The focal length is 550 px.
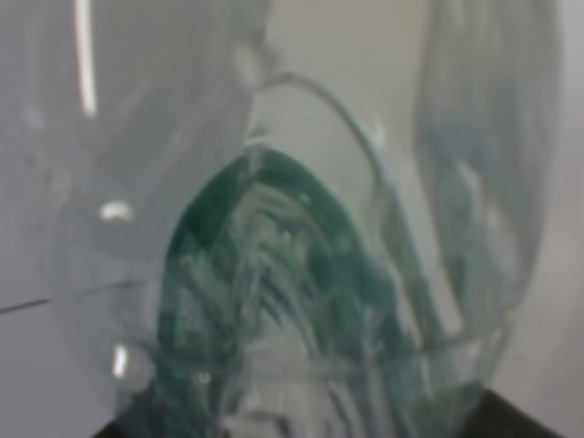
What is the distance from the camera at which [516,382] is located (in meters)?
0.290

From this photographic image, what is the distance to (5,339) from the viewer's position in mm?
346

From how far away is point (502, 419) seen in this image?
0.253 feet

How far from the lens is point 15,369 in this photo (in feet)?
1.146

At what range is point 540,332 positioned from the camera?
0.271 m

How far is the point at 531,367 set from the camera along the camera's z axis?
0.280 meters
